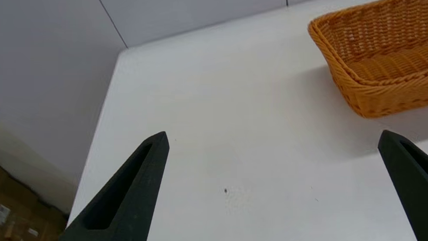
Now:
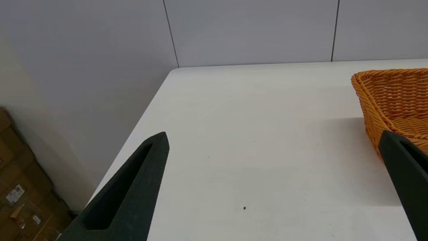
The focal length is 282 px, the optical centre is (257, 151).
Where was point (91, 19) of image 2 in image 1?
[9, 14]
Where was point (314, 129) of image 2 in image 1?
[281, 89]
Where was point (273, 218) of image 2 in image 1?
[256, 194]
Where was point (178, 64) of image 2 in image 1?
[125, 44]
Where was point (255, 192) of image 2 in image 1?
[233, 171]
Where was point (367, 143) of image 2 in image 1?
[336, 92]
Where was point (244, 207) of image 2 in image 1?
[225, 189]
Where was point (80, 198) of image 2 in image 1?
[69, 198]
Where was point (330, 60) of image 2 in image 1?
[286, 4]
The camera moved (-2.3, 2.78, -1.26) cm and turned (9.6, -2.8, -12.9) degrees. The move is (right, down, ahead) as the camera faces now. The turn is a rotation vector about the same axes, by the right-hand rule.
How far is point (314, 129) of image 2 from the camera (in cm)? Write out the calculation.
Match in image 1: (281, 89)
Lens distortion: small
Corrected for the turn = (281, 89) rotated by (-9.6, 2.8, 12.9) degrees = (302, 145)
Disparity in y = 145 - 129 = 16 px
Pixels from centre = 145 - 151 = -6 px
Depth = (focal length × move down - pixels from centre × move ahead) / disparity = (282 × 2.78 - (-6) × (-1.26)) / 16 = (783.96 - 7.56) / 16 = 776.4 / 16 = 48.5 cm
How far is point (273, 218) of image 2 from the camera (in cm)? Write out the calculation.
Match in image 1: (256, 194)
Lens distortion: small
Corrected for the turn = (256, 194) rotated by (-9.6, 2.8, 12.9) degrees = (255, 244)
Disparity in y = 244 - 218 = 26 px
Pixels from centre = 244 - 151 = 93 px
Depth = (focal length × move down - pixels from centre × move ahead) / disparity = (282 × 2.78 - 93 × (-1.26)) / 26 = (783.96 - (-117.18)) / 26 = 901.14 / 26 = 34.7 cm
